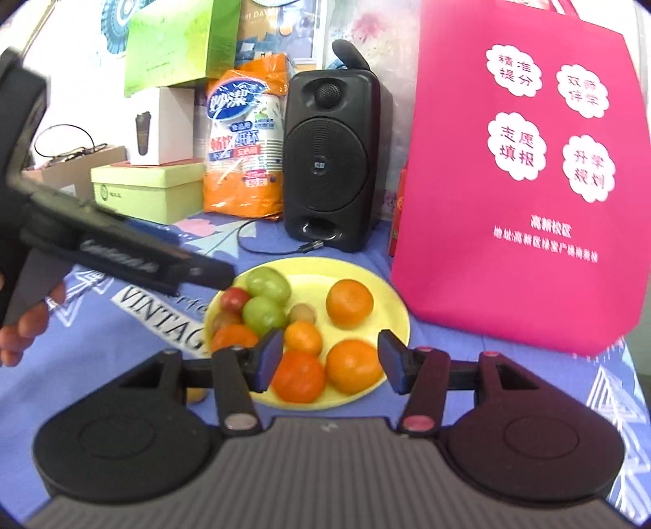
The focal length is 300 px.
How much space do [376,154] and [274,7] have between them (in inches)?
13.94

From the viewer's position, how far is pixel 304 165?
37.1 centimetres

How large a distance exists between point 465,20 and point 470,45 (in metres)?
0.042

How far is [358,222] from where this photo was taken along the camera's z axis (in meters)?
0.380

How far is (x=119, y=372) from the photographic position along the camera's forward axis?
0.689 feet

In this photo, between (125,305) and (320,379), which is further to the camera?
(125,305)

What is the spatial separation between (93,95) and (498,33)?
1.036 meters

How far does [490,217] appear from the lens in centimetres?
25.3

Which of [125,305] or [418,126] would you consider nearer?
[418,126]

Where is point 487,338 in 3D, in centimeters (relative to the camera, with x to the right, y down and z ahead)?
(15.8, 7.7, 26.4)

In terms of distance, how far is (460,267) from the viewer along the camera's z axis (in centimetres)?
26.0

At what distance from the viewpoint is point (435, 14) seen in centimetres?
25.0

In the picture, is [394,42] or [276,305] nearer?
[276,305]

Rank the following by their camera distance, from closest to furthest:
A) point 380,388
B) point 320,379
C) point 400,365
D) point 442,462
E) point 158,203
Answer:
point 442,462 < point 400,365 < point 320,379 < point 380,388 < point 158,203

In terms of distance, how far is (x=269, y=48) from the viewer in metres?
0.431

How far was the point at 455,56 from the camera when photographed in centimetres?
25.1

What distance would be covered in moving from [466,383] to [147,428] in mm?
90

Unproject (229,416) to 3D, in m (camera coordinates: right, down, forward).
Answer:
(-0.022, 0.034, 0.058)

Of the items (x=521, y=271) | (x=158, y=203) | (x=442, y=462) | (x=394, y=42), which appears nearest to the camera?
(x=442, y=462)

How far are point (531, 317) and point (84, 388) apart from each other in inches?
16.56

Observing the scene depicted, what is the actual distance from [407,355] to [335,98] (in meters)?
0.328

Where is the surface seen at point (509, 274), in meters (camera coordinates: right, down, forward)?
(0.172, 0.013, 0.250)

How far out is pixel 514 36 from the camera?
0.231 metres
